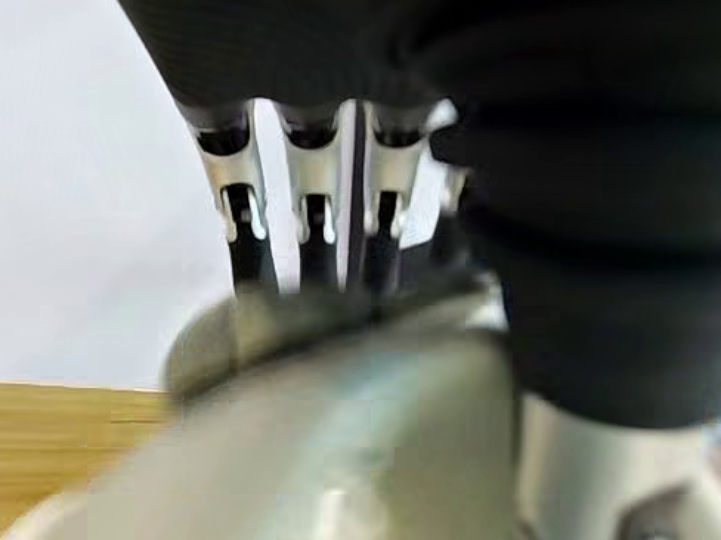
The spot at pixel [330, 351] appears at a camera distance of 3 in.
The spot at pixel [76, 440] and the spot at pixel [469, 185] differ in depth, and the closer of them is the spot at pixel [469, 185].
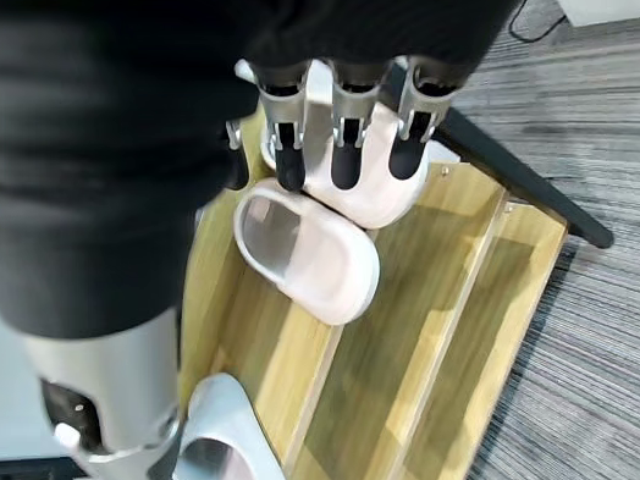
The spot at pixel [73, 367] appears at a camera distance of 2 in.
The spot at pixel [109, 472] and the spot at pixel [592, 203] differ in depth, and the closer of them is the spot at pixel [109, 472].
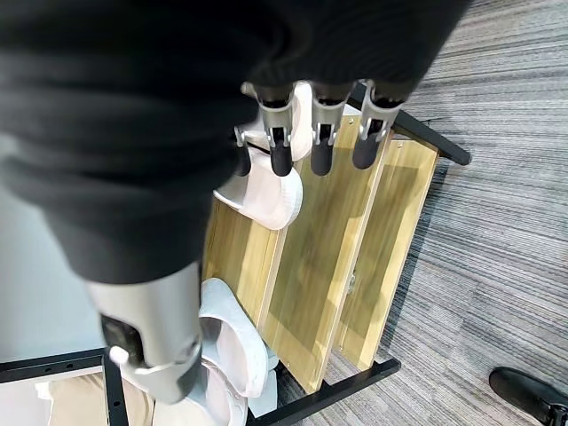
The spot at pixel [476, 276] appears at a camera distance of 22 in.
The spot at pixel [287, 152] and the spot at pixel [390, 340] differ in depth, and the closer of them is the spot at pixel [287, 152].
